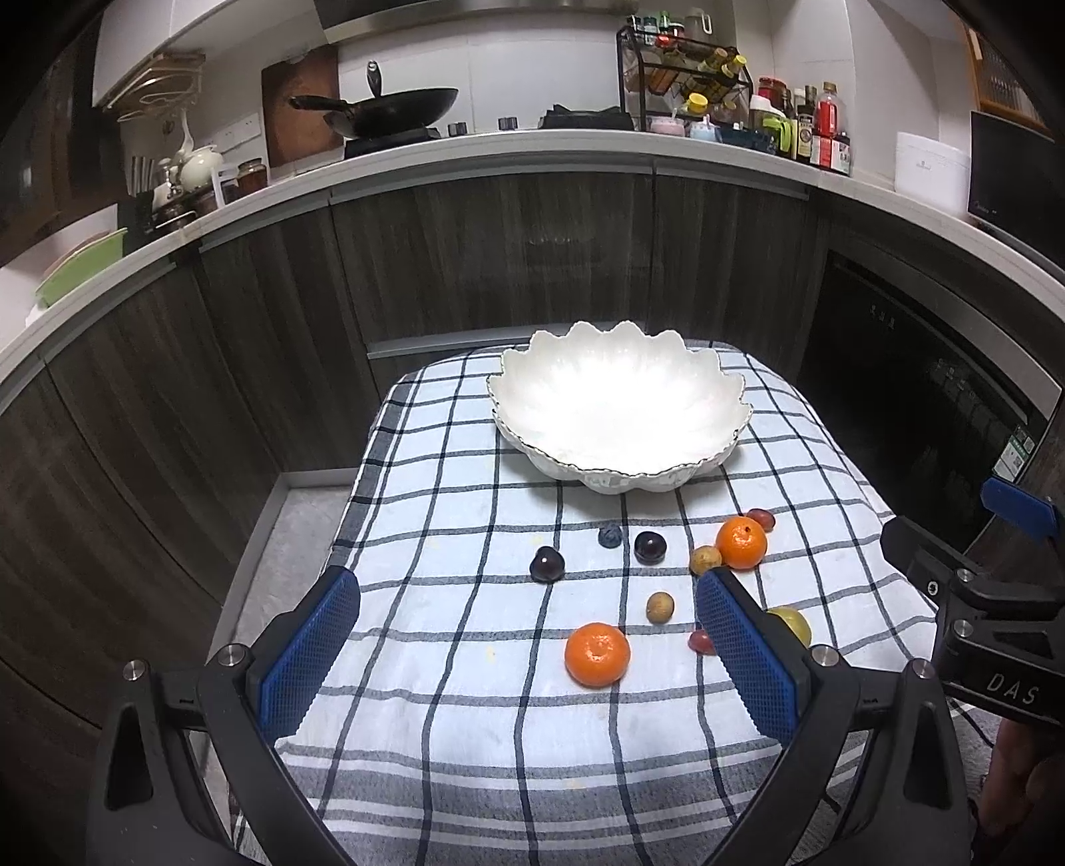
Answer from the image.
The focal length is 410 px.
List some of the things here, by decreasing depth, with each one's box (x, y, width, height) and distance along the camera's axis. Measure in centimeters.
1. white scalloped bowl: [488, 322, 264, 172]; 48.7 cm
2. blueberry: [598, 522, 25, 27]; 34.3 cm
3. dark cherry: [634, 531, 33, 34]; 32.0 cm
4. dark cherry: [529, 546, 36, 38]; 31.8 cm
5. orange tangerine: [716, 516, 51, 54]; 30.0 cm
6. orange tangerine: [564, 622, 66, 65]; 24.3 cm
7. green round fruit: [767, 606, 45, 43]; 22.3 cm

